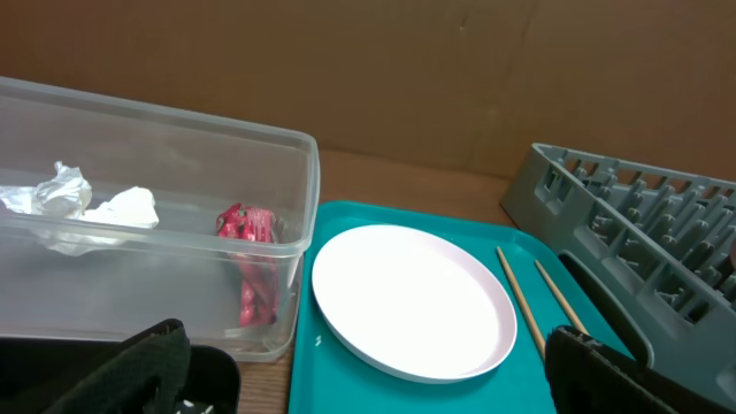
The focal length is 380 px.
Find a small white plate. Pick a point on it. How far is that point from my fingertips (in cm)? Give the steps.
Where the fingertips would meet: pixel (365, 340), depth: about 9.5 cm
Small white plate: pixel (415, 303), depth: about 34.3 cm
Forward = object depth - fingertip depth = 34.3 - 9.5 = 24.8 cm
Right of the fingertips: about 4.4 cm
Down from the fingertips: about 5.3 cm
Distance = sqrt(forward^2 + right^2 + down^2) = sqrt(24.8^2 + 4.4^2 + 5.3^2) = 25.7 cm
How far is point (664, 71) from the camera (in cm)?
61.2
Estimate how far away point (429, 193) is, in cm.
56.0
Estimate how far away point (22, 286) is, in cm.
26.8
